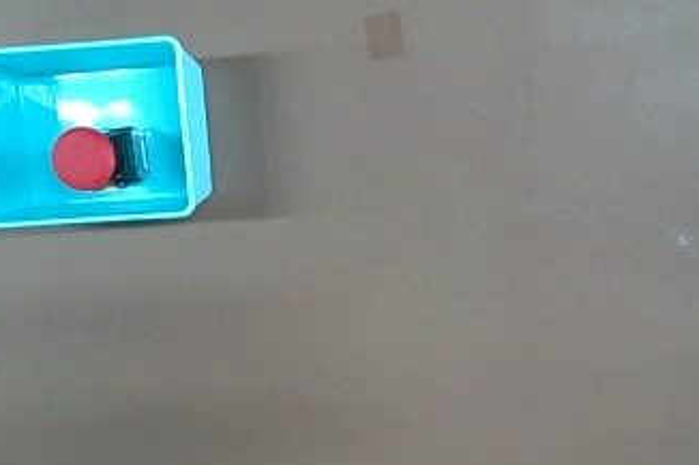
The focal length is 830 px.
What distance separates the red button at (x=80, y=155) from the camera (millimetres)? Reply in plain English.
From the lens, the red button at (x=80, y=155) is about 500 mm away.
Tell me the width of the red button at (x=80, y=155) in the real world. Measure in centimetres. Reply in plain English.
Side to side, the width of the red button at (x=80, y=155) is about 4.0 cm.
